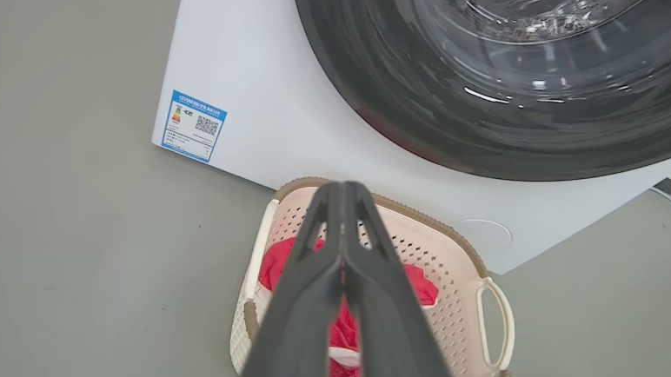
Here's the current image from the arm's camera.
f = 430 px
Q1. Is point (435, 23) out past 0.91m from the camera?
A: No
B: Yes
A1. A: No

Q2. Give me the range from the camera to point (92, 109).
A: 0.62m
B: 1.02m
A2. A: 0.62m

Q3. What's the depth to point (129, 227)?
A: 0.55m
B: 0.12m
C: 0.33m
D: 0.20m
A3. A: 0.55m

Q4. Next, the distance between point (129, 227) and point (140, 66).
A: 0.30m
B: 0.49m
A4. A: 0.30m

